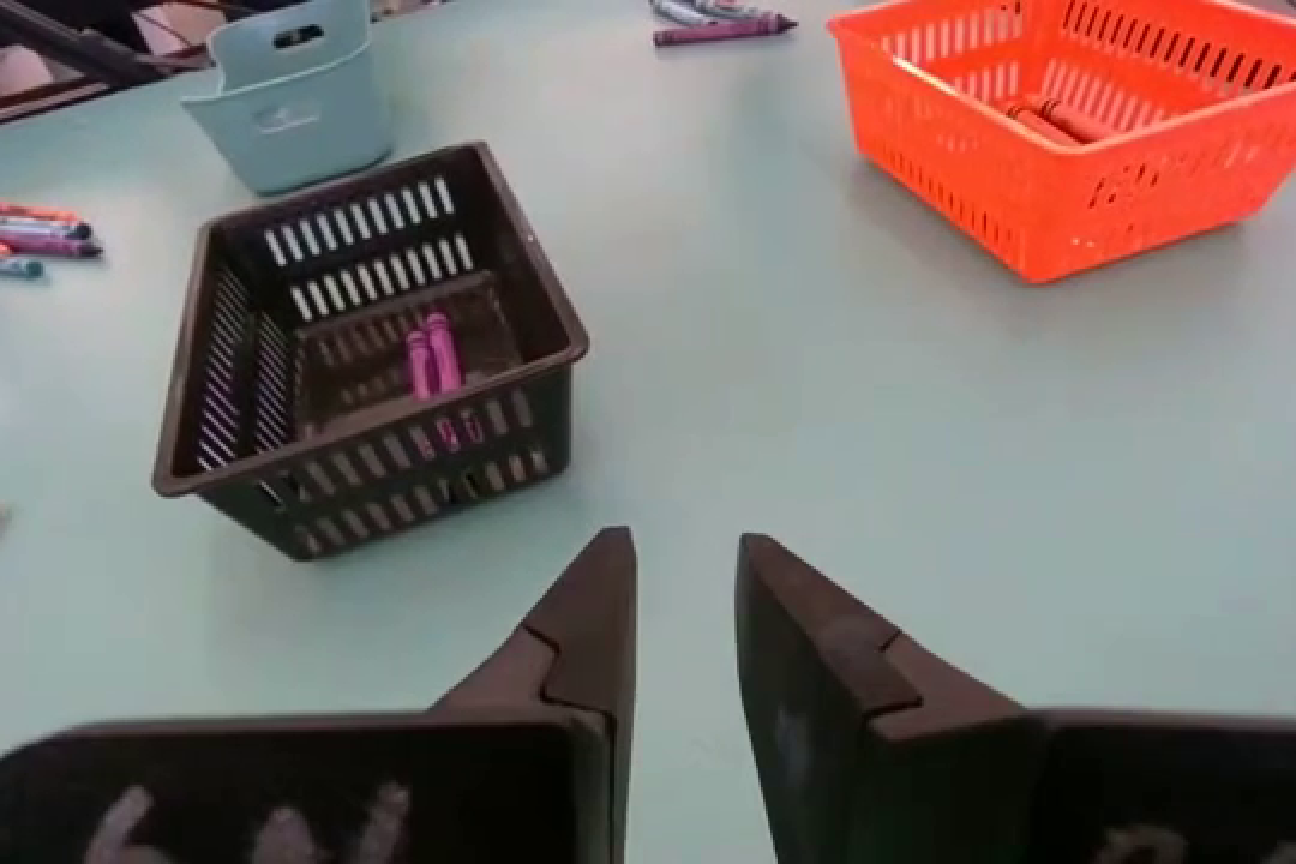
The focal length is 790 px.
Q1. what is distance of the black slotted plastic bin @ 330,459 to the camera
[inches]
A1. 7.8 inches

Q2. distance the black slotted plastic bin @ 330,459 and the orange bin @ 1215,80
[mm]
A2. 327 millimeters

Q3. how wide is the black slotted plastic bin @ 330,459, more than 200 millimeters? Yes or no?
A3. no

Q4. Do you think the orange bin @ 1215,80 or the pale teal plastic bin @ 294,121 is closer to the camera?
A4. the orange bin

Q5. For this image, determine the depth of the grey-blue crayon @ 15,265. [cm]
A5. 41.5 centimeters

